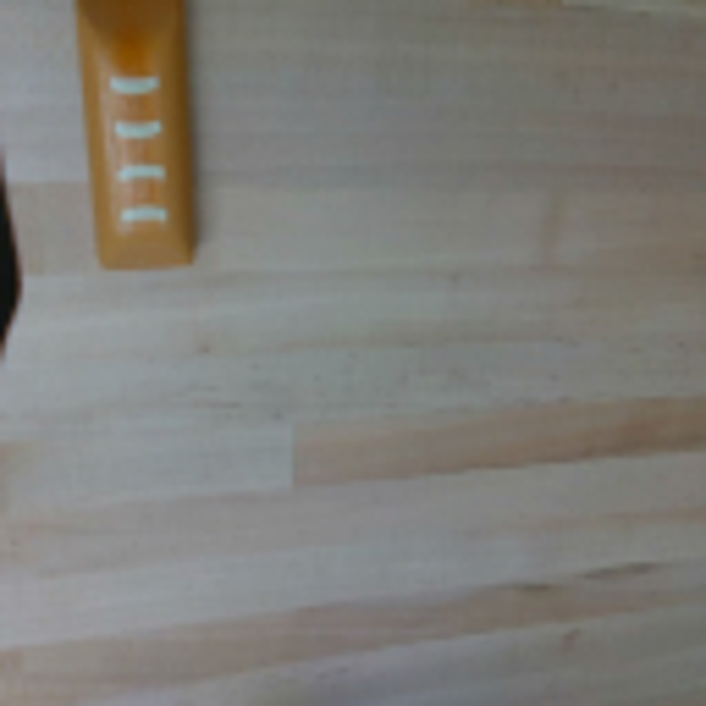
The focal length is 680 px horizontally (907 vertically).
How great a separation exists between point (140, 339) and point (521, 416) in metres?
0.237

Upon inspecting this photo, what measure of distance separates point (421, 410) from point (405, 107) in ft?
0.446

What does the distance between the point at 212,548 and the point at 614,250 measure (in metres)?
0.275

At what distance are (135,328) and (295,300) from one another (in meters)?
0.081

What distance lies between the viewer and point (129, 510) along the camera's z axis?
377mm

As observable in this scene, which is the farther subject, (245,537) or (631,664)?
(631,664)

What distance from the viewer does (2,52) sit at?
0.285 meters

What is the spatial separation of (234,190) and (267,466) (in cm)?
12.3

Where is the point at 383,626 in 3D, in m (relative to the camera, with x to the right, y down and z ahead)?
(0.020, 0.139, 0.461)

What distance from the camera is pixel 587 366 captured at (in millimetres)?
440

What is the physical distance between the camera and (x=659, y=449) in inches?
19.17

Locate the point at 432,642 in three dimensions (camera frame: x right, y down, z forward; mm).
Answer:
(56, 154, 483)

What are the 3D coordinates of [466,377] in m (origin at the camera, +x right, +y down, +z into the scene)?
(0.069, 0.012, 0.413)

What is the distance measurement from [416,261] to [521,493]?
6.26 inches

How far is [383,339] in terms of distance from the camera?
1.264ft

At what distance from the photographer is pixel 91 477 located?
0.364 metres

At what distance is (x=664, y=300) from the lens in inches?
17.36

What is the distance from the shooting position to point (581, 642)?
0.537m

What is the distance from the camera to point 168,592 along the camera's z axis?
40.2 centimetres

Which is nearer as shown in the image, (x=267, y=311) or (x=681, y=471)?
(x=267, y=311)

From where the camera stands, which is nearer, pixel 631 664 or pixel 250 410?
pixel 250 410
